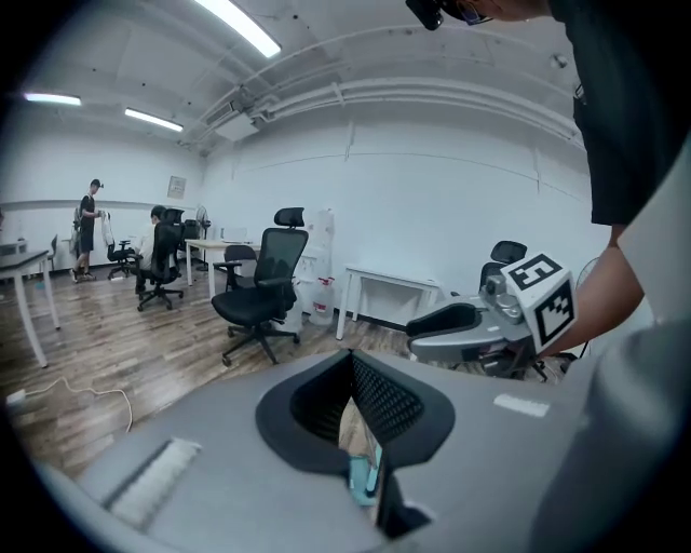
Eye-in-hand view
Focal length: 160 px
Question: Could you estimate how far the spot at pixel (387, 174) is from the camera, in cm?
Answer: around 173.9 centimetres

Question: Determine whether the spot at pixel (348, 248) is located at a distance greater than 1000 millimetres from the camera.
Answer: yes

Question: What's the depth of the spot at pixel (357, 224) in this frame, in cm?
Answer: around 194.6 centimetres

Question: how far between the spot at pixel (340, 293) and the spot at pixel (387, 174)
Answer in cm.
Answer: around 160.8 centimetres

